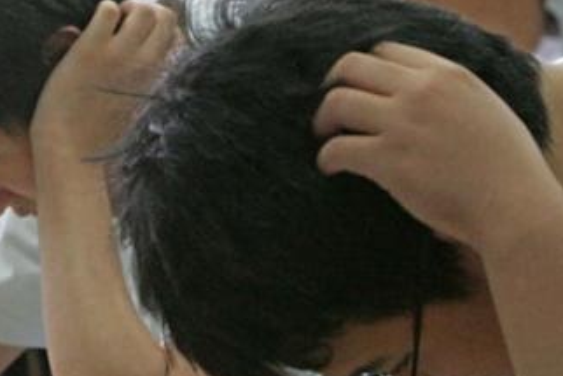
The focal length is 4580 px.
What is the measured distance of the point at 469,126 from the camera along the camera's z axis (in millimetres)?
2518

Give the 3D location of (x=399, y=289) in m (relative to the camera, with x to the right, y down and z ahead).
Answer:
(0.07, 0.06, 2.53)

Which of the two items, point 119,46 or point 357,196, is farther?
point 119,46

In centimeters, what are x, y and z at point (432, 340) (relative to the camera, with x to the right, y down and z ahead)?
(9, 9, 259)

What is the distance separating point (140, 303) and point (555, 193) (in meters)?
0.26

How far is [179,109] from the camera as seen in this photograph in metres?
2.56

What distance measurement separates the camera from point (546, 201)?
2533 mm

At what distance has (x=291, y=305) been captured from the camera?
2509 millimetres

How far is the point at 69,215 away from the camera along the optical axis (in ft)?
13.2

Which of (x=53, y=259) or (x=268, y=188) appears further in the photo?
(x=53, y=259)

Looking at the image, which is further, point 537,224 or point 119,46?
point 119,46

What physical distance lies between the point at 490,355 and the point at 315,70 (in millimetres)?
223

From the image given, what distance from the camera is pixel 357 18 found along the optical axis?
8.51 ft

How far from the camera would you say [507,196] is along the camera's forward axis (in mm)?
2521

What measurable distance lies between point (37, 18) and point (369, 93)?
1.46 metres

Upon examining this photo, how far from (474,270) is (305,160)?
0.51ft

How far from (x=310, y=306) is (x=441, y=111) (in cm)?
13

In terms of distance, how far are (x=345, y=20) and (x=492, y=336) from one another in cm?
21

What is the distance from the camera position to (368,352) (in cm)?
258

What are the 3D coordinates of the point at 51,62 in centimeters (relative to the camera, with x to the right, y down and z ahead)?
(-20, -11, 397)

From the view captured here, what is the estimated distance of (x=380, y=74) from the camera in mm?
2520
